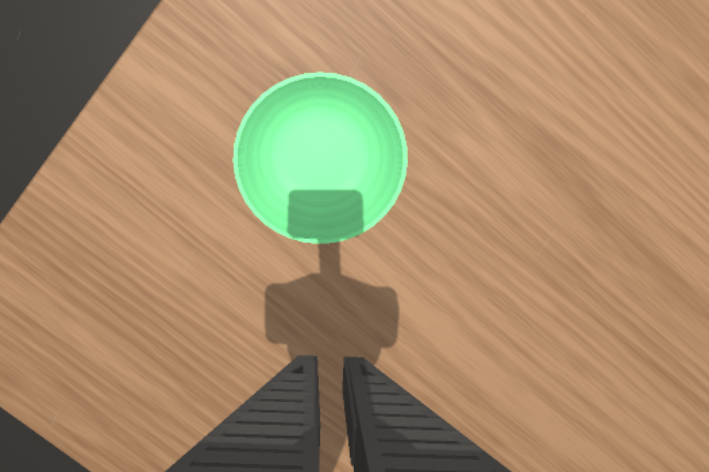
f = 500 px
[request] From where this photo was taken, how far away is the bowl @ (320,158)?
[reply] 377 millimeters
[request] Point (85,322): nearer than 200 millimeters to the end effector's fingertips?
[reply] No
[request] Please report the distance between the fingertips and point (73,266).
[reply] 327 millimeters
